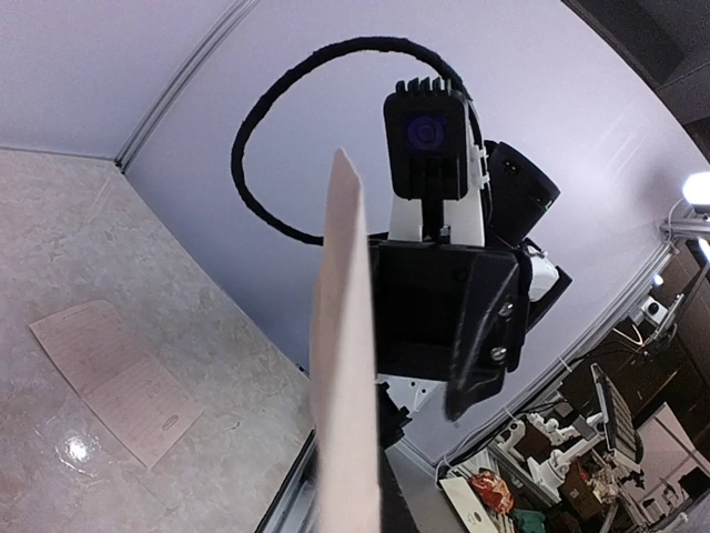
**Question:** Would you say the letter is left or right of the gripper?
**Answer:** Left

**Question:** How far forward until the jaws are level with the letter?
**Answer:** 22.6 centimeters

